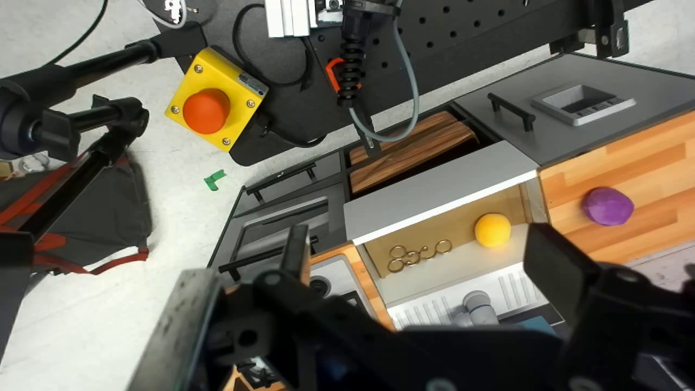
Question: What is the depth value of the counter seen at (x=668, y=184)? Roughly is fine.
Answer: Approximately 0.66 m

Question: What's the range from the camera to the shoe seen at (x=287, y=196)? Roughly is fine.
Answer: Not in this picture

